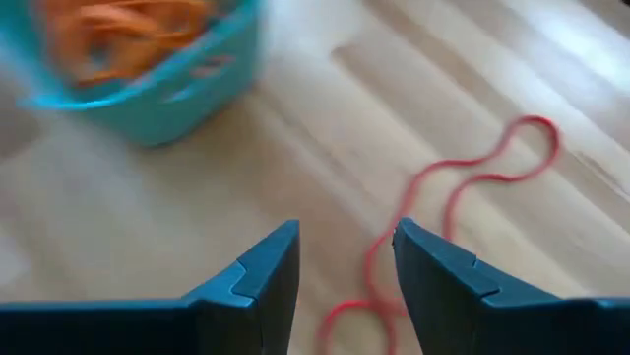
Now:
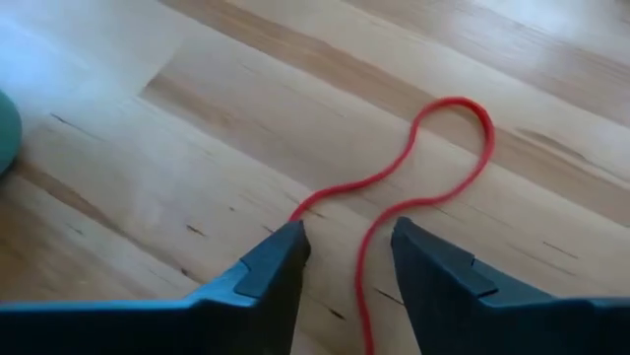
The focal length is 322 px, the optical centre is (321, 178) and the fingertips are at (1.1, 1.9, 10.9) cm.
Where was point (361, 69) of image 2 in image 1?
[482, 80]
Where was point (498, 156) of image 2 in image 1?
[558, 164]
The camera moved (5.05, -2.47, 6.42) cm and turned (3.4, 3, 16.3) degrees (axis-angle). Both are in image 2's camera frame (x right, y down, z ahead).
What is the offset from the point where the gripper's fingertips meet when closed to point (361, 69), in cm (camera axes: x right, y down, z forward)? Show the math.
Same point in image 1: (482, 80)
Lens distortion: small
Corrected for the turn = (482, 80) rotated by (-3.4, -3, -16.3) degrees = (429, 65)
Disparity in x = 429 − 361 = 68 px
Pixels from centre = 429 − 321 = 108 px
Depth = (focal length × move right − pixels from centre × move ahead) / disparity = (322 × 5.05 − 108 × 6.42) / 68 = (1626.1 − 693.36) / 68 = 932.74 / 68 = 13.7 cm
Right of the camera = (x − centre x) × depth / focal length = (361 − 321) × 13.7 / 322 = 1.7 cm
Down from the camera = (y − centre y) × depth / focal length = (69 − 178) × 13.7 / 322 = -4.6 cm
Offset = (right, down, depth) − fingertips = (1.7, -4.6, 13.7) − (1.1, 1.9, 10.9) = (0.6, -6.5, 2.8) cm
Between the fingers? no
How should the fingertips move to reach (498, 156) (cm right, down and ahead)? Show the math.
Same point in image 1: (558, 164)
Lens distortion: small
Corrected for the turn = (558, 164) rotated by (-3.4, -3, -16.3) degrees = (522, 122)
Disparity in y = 122 − 156 = -34 px
Pixels from centre = 122 − 178 = -56 px
Depth = (focal length × move down − pixels from centre × move ahead) / disparity = (322 × (-2.47) − (-56) × 6.42) / (-34) = (-795.34 − (-359.52)) / (-34) = -435.82 / (-34) = 12.8 cm
Right of the camera = (x − centre x) × depth / focal length = (498 − 321) × 12.8 / 322 = 7.0 cm
Down from the camera = (y − centre y) × depth / focal length = (156 − 178) × 12.8 / 322 = -0.9 cm
Offset = (right, down, depth) − fingertips = (7.0, -0.9, 12.8) − (1.1, 1.9, 10.9) = (5.9, -2.8, 1.9) cm
Between the fingers? no
